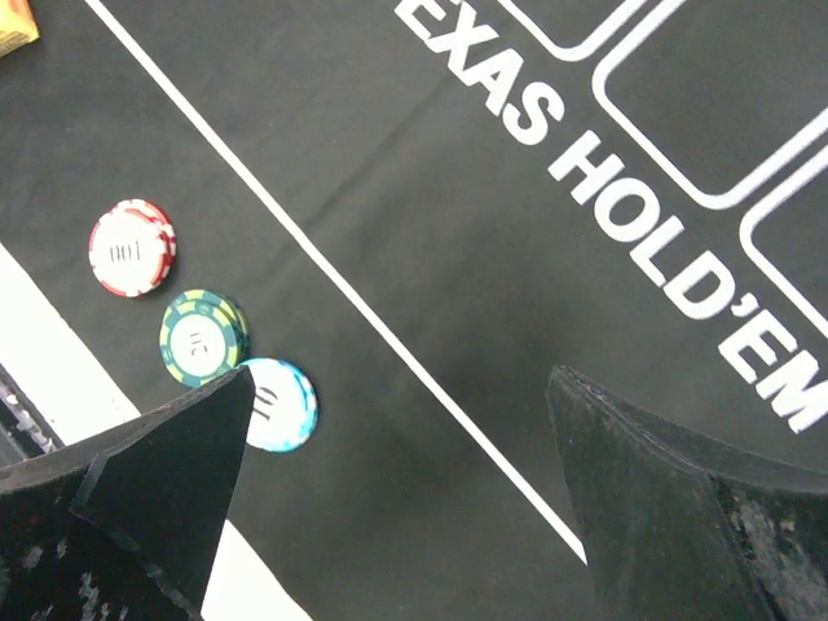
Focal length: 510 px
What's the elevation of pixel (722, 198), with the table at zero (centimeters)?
Measured up from the table, pixel (722, 198) is at 0.0 cm.
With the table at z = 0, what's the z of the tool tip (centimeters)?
The tool tip's height over the table is 6.8 cm.
